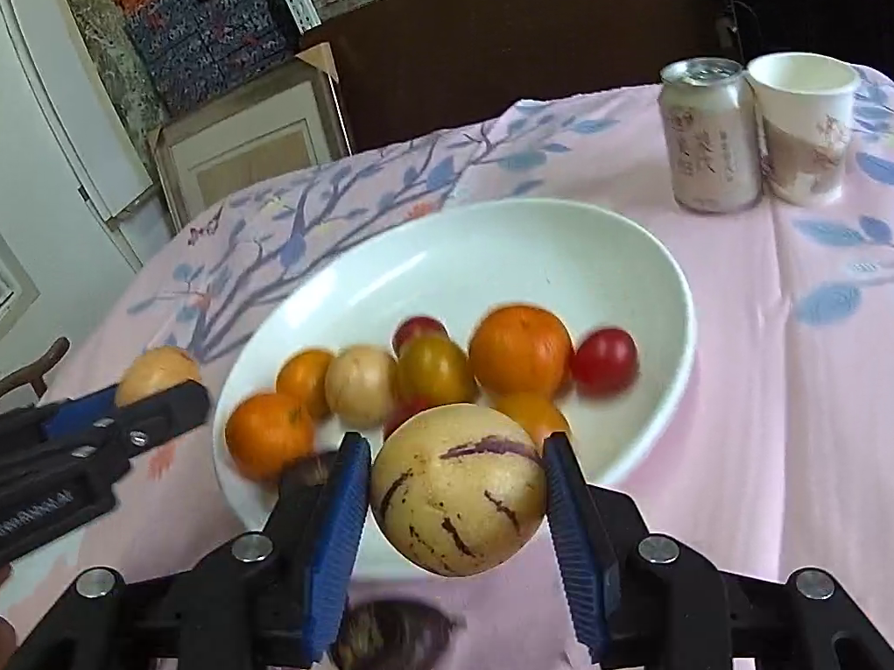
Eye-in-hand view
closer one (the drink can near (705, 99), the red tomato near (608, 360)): red tomato
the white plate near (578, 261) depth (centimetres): 31.1
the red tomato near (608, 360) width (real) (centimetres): 3.0
